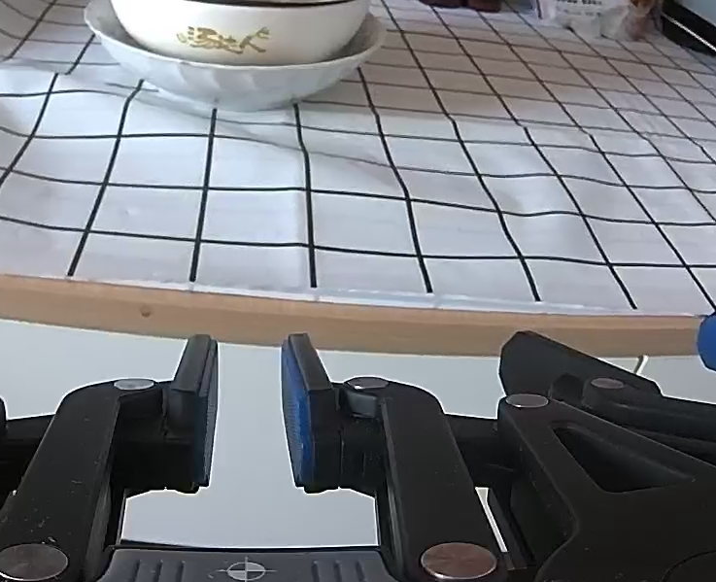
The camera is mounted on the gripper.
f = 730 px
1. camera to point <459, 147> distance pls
41.2 centimetres
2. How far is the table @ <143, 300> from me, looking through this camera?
27.1 centimetres
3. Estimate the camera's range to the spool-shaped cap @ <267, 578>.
I can't see the spool-shaped cap here.
